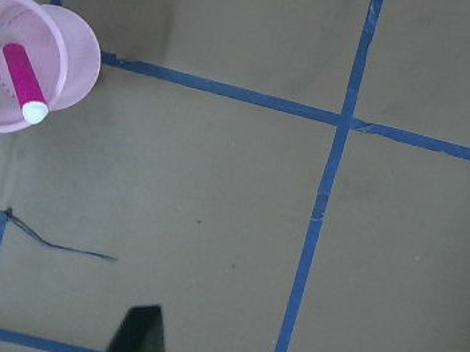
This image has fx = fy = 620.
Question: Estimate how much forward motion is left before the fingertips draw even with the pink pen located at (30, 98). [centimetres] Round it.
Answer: The axial distance from the jaws to the pink pen located at (30, 98) is 23 cm.

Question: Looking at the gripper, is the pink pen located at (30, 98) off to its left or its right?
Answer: To center on the pink pen located at (30, 98), the arm must translate left.

